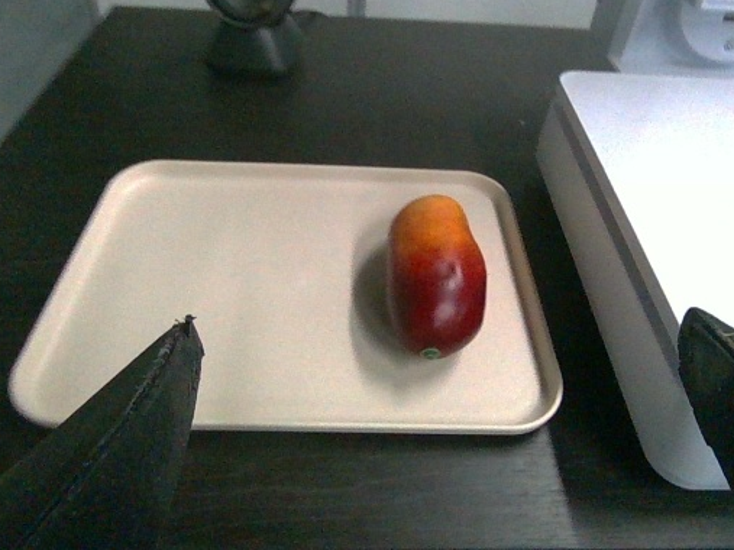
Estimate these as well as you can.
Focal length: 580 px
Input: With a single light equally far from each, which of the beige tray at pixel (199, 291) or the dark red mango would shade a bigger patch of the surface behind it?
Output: The beige tray
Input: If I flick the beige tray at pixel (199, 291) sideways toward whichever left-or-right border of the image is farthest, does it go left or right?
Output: Right
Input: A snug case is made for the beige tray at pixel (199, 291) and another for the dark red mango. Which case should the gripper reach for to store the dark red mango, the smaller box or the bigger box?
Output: The smaller box
